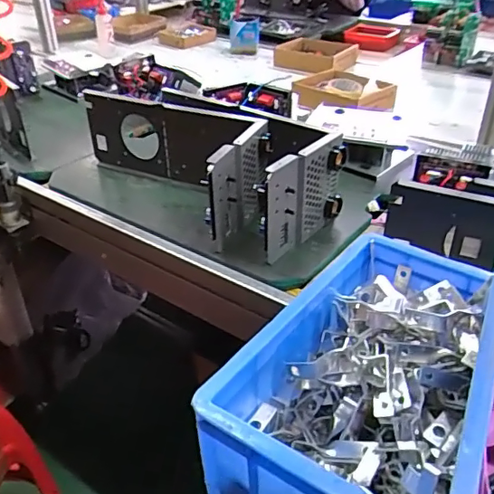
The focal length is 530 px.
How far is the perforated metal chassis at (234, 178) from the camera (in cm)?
82.6
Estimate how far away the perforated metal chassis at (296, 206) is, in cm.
79.9
